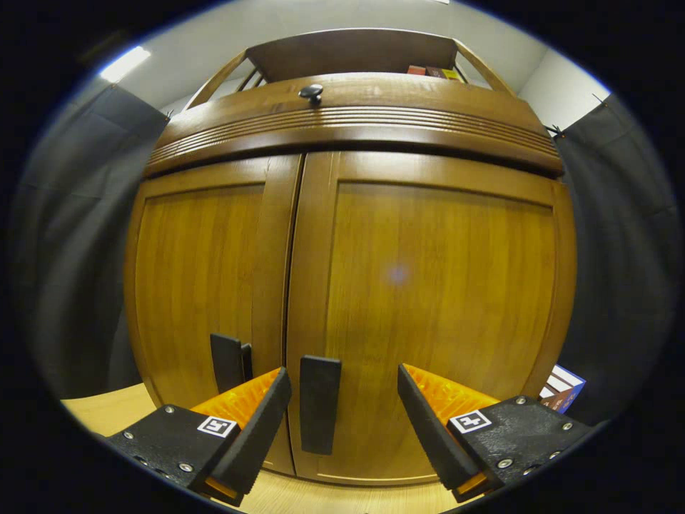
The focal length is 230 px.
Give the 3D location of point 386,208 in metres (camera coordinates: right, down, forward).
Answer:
(0.037, -0.047, 0.187)

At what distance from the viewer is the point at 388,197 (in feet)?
0.615

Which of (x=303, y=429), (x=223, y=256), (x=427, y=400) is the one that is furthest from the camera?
(x=223, y=256)

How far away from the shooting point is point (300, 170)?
20.5 cm

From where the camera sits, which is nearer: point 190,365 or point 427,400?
point 427,400

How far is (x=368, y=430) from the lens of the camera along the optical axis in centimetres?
17.0

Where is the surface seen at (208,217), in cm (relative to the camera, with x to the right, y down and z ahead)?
(-14.7, -5.1, 21.7)

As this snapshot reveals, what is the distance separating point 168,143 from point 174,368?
39.2 cm

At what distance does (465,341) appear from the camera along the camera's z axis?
0.538ft

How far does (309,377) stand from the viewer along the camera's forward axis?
0.155 metres

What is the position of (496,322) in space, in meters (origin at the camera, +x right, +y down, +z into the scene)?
(0.136, 0.064, 0.159)

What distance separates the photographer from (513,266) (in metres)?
0.161

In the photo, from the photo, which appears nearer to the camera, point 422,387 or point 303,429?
point 422,387

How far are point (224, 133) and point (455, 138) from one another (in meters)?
0.272

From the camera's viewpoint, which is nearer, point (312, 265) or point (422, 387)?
point (422, 387)

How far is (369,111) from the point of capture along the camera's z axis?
199 mm

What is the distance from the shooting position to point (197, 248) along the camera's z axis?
21.7 cm

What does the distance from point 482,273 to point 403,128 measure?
0.173 metres

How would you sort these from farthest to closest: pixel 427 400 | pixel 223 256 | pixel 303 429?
pixel 223 256 > pixel 303 429 > pixel 427 400

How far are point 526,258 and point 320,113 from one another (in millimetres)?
270

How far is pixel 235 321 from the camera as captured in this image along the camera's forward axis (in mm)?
203

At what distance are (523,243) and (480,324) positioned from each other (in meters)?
0.092

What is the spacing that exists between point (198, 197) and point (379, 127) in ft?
0.722
